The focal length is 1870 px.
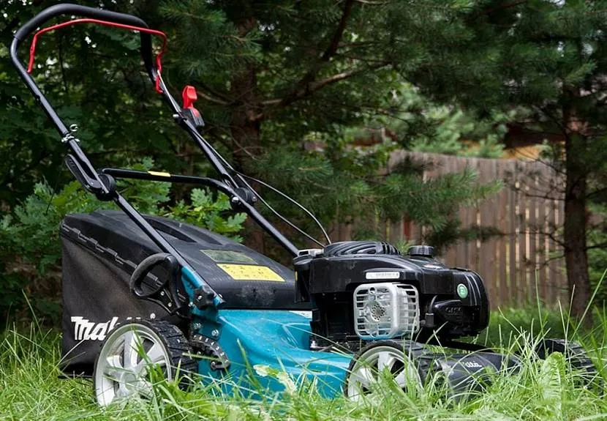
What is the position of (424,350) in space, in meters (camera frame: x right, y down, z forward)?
(0.31, 0.36, 4.78)

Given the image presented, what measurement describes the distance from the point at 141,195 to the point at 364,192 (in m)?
1.13

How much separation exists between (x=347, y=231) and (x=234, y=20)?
179 inches

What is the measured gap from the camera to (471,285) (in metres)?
5.35

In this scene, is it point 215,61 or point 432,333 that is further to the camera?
point 215,61

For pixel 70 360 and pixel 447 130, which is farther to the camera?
pixel 447 130

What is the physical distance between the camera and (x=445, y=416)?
14.0ft

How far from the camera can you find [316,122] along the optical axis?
10641 millimetres

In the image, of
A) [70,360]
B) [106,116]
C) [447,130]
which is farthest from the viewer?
[447,130]

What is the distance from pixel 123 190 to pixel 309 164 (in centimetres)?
96

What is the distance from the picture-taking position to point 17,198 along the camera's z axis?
8.55 metres

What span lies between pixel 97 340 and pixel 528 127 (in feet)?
17.9

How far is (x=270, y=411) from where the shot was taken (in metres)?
4.21

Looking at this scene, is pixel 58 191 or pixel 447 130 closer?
pixel 58 191

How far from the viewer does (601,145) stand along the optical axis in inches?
376

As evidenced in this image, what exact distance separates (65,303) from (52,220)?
40.8 inches

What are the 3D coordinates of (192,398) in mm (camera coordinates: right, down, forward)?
(-280, 475, 4730)

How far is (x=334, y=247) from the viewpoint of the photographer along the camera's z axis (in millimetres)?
5633

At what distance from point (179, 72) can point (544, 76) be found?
188 centimetres

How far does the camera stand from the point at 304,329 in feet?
19.2

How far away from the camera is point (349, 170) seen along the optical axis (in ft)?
33.6

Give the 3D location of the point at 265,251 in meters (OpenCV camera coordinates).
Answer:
(-0.21, 0.22, 10.15)

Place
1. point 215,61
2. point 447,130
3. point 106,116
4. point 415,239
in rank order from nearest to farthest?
1. point 215,61
2. point 106,116
3. point 415,239
4. point 447,130
